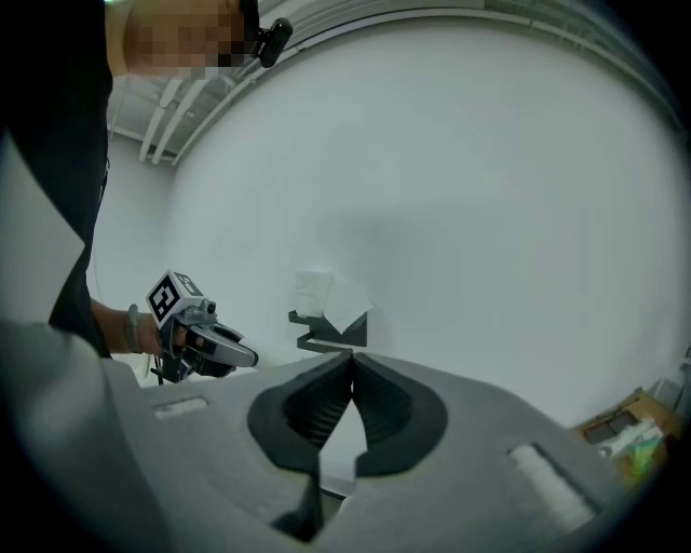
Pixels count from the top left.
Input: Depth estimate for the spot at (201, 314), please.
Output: 20.5 cm.
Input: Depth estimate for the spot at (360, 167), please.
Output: 42.3 cm.
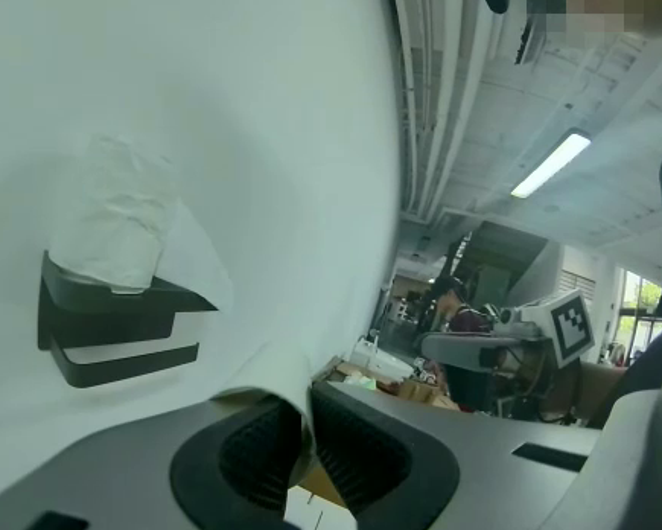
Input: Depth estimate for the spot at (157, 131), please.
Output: 20.2 cm.
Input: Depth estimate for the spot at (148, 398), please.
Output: 24.9 cm.
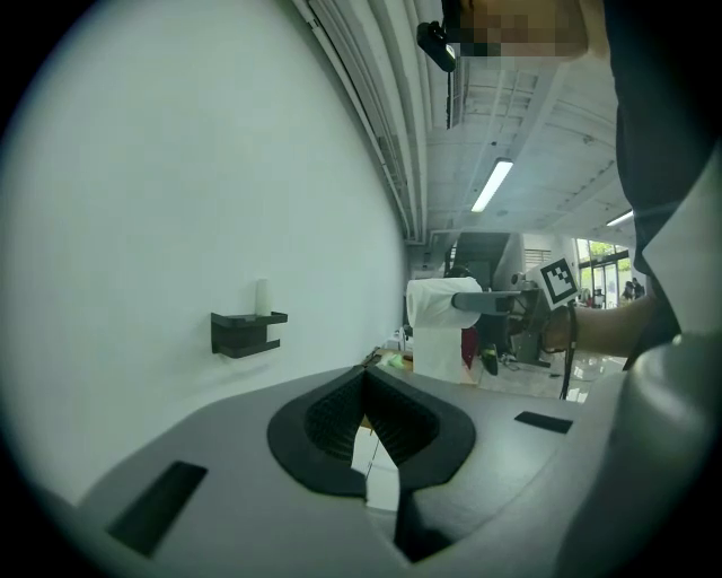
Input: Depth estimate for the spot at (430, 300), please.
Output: 25.6 cm.
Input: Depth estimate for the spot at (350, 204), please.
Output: 111.8 cm.
